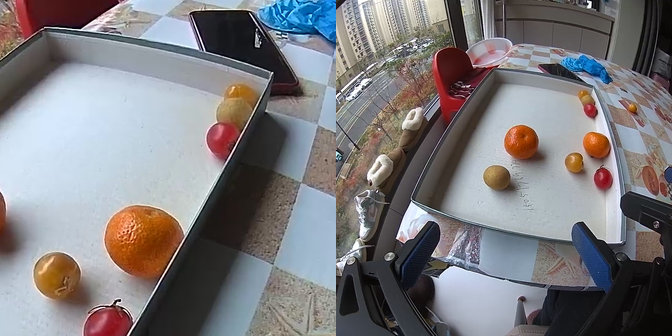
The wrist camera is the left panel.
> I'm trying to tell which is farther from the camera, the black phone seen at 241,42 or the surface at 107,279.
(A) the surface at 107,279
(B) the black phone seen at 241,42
B
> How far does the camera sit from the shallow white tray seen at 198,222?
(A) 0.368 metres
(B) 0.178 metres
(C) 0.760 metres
B
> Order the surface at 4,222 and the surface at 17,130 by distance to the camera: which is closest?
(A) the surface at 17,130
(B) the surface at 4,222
B
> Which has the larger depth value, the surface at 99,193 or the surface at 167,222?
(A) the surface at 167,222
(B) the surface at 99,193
B
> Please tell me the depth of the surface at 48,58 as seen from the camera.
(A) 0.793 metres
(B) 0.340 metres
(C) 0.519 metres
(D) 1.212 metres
B
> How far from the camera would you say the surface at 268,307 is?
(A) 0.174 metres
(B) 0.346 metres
A
